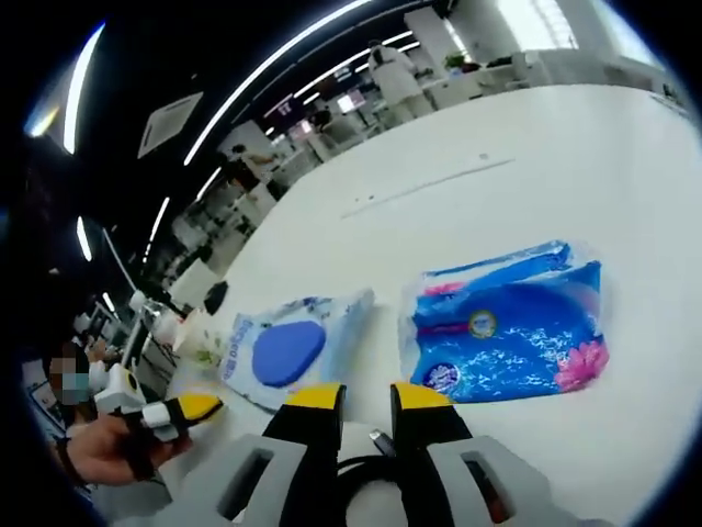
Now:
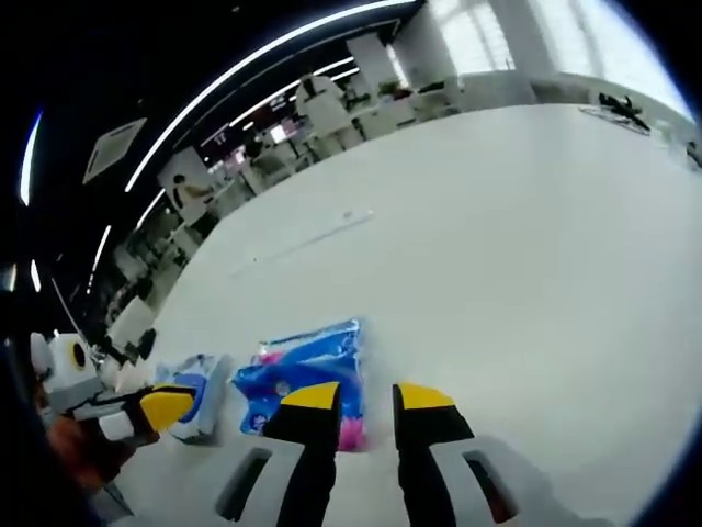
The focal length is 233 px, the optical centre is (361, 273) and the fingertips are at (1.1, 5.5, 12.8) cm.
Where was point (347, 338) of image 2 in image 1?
[550, 260]
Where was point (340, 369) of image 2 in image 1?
[571, 285]
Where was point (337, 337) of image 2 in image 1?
[539, 260]
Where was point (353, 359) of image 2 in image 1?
[593, 271]
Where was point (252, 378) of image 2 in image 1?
[448, 308]
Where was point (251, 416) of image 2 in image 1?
[428, 367]
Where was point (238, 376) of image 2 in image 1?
[420, 307]
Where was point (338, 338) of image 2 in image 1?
[541, 261]
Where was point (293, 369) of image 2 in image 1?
[501, 294]
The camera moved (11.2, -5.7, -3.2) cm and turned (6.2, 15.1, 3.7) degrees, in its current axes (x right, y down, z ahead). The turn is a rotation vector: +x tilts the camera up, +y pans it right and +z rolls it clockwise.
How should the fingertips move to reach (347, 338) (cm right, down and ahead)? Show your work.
Match in image 1: (550, 260)
Lens distortion: too large to triangulate
Depth by eye ~ 18.5 cm
Right of the camera ~ -1.2 cm
Down from the camera ~ 5.3 cm
From the fingertips = (right, down, depth) - fingertips = (-1.2, 5.3, 18.5) - (1.1, 5.5, 12.8) = (-2.3, -0.2, 5.7) cm
Between the fingers? no
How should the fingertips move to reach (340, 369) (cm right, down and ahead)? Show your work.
Match in image 1: (571, 285)
Lens distortion: too large to triangulate
Depth by eye ~ 15.9 cm
Right of the camera ~ -1.5 cm
Down from the camera ~ 7.0 cm
From the fingertips = (right, down, depth) - fingertips = (-1.5, 7.0, 15.9) - (1.1, 5.5, 12.8) = (-2.6, 1.5, 3.1) cm
Between the fingers? no
